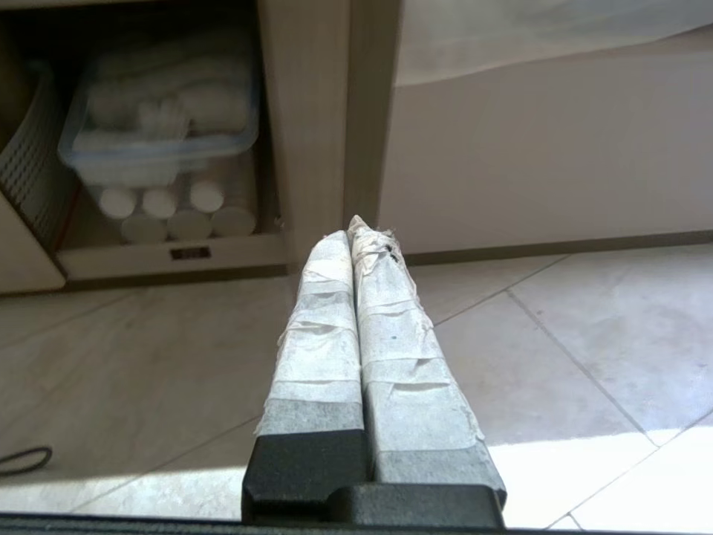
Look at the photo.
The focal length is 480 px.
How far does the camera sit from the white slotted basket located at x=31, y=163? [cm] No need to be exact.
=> 78 centimeters.
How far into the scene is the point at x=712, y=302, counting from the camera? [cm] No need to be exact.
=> 95 centimeters.
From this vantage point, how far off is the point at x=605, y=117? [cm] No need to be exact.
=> 72 centimeters.
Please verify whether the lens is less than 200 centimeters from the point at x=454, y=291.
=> Yep.
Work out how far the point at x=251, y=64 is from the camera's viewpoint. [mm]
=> 843 millimeters.
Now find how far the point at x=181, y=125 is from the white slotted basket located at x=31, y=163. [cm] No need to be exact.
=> 28 centimeters.
